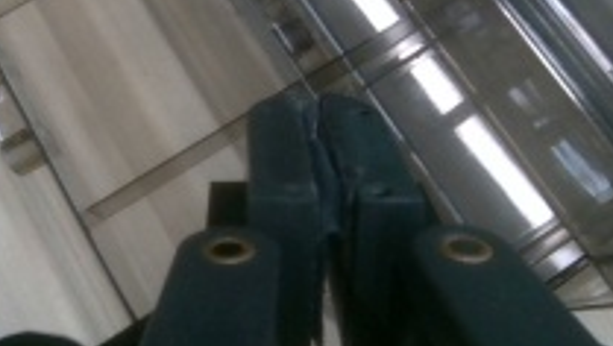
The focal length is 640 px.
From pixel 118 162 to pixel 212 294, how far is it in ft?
0.48

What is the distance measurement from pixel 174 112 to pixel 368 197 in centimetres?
14.2

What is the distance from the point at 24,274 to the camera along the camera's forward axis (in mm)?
193

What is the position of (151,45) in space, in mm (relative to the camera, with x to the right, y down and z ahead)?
(-55, -45, 217)

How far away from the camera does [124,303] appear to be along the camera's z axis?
0.624 ft

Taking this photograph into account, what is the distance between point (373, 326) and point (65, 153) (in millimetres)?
149

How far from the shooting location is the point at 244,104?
218mm

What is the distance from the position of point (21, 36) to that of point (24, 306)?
0.297 ft

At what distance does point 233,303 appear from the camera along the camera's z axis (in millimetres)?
67

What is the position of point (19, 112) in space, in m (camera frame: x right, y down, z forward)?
(-0.075, -0.016, 0.161)

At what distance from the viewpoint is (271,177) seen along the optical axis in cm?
8.8

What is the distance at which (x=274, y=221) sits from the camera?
8.4 centimetres

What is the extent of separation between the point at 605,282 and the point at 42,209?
157mm

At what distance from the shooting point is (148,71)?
0.21 m

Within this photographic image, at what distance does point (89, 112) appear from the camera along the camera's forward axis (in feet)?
0.68

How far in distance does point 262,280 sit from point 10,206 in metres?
0.15

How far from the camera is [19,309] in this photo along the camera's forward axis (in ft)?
0.62

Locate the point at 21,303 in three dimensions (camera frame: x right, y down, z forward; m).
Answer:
(-0.086, 0.039, 0.191)
